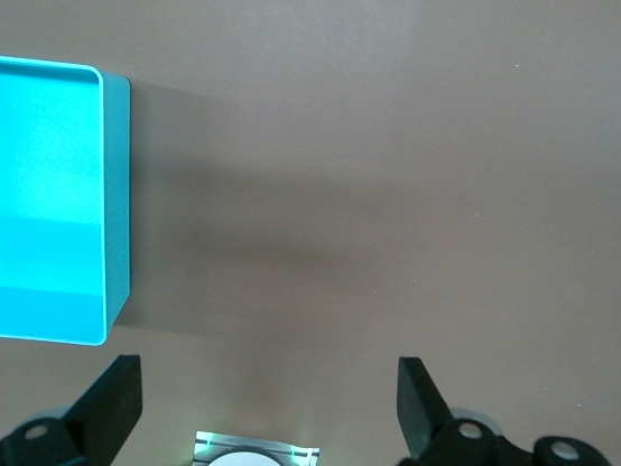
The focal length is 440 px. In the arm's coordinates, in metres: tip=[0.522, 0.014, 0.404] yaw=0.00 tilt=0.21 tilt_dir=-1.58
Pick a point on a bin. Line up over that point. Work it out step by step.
Bin: at (118, 210)
Where the gripper would land: (291, 157)
Offset right in the picture: about -0.210 m
Offset up in the picture: about -0.051 m
Picture right, in the arm's axes = (cos(yaw), sin(yaw)) = (cos(0.00), sin(0.00)) = (1.000, 0.000)
Picture up, in the arm's axes = (-sin(yaw), cos(yaw)) = (0.000, 1.000)
Move = offset right * picture right + offset up * picture up = -0.210 * (1.000, 0.000) + (-0.051) * (0.000, 1.000) = (-0.210, -0.051) m
Goal = tip + move = (0.522, 0.014) + (-0.210, -0.051) = (0.312, -0.037) m
Length of the move = sqrt((-0.210)^2 + (-0.051)^2) = 0.216 m
Lined up already (within 0.02 m)? 0.216 >= 0.02, so no
